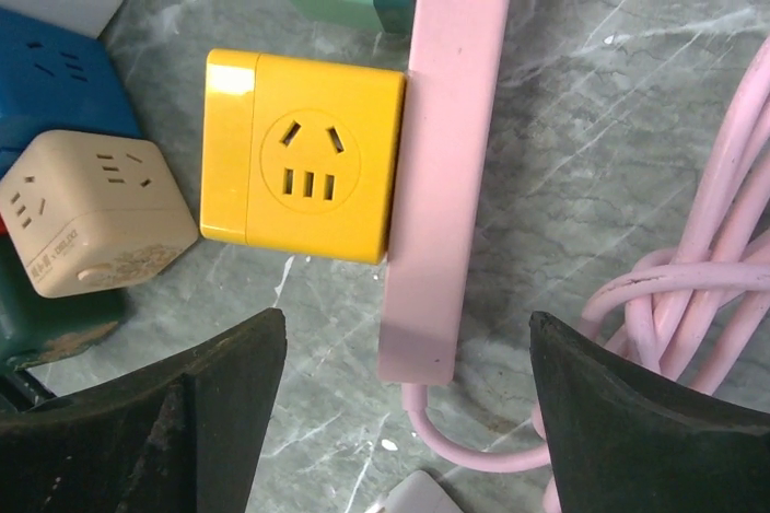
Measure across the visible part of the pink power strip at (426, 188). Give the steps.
True size ≈ 2.6 cm
Edges: (396, 184), (478, 195)
Apparent size = √((478 − 396)² + (195 − 184)²) = 83 px
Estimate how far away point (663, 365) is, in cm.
14.9
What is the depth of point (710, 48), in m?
0.154
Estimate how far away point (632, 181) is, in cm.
16.9
